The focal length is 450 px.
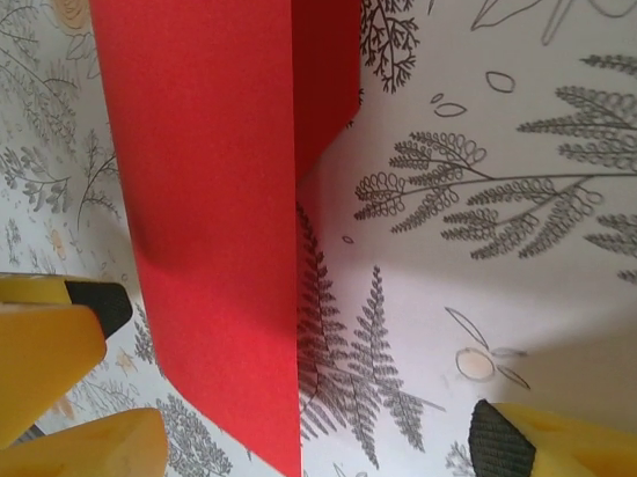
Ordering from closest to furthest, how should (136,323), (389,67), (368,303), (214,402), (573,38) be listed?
(573,38)
(389,67)
(368,303)
(214,402)
(136,323)

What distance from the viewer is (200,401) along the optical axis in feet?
0.512

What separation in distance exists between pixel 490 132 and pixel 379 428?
3.29 inches

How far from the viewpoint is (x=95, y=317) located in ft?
0.391

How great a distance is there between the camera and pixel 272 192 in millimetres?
98

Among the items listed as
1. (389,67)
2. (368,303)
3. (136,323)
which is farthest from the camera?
(136,323)

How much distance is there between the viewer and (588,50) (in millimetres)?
70

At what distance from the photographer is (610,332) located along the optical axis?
7.8cm

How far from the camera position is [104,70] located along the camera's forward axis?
0.459ft

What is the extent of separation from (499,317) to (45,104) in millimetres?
216

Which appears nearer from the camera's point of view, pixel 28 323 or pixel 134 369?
pixel 28 323

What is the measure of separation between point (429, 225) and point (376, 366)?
0.042 m

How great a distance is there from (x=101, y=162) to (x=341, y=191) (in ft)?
0.411

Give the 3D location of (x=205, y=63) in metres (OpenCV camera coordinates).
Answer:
(-0.025, -0.039, 0.102)

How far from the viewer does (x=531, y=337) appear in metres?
0.088

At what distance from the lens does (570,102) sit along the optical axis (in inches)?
2.90

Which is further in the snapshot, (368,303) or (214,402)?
(214,402)

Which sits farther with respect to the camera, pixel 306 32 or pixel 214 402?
pixel 214 402

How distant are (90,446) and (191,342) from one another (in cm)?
7.7

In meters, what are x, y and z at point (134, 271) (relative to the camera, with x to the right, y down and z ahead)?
(-0.080, 0.014, 0.195)

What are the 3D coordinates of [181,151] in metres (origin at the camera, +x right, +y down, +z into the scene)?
(-0.036, -0.023, 0.119)

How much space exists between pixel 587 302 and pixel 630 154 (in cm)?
2.6

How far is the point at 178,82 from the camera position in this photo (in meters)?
0.112
